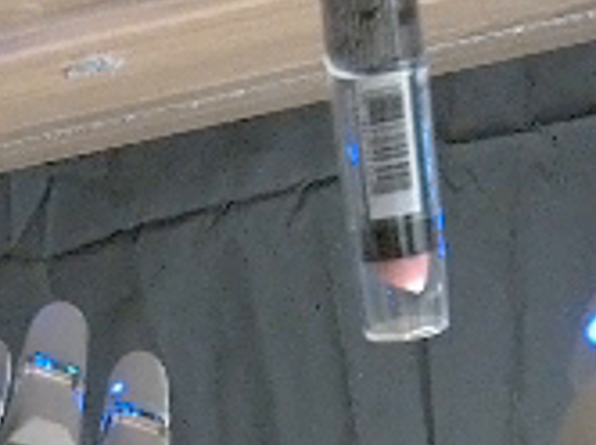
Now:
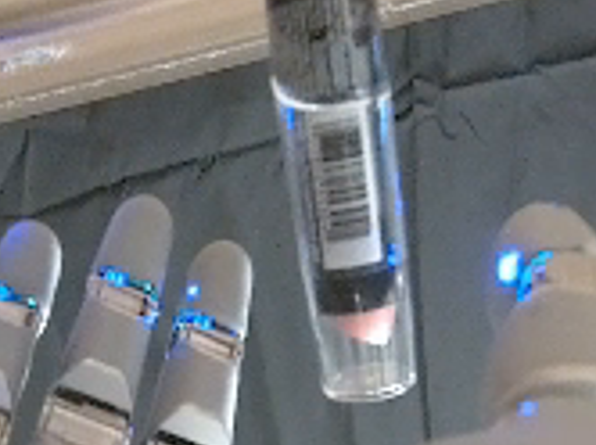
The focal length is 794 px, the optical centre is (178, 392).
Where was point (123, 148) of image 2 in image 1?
[142, 196]
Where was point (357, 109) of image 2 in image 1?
[399, 78]
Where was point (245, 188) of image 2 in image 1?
[257, 237]
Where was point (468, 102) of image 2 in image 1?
[471, 156]
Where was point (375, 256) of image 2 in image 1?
[416, 207]
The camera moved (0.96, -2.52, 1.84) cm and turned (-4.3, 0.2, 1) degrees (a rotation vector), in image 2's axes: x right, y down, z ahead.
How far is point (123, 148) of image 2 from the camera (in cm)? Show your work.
Match in image 1: (142, 196)
Lens distortion: small, but non-square pixels can throw off triangulation
Estimated depth ≈ 75.8 cm
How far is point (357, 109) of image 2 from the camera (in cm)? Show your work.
Match in image 1: (399, 78)
Lens distortion: small, but non-square pixels can throw off triangulation
Estimated depth ≈ 13.3 cm
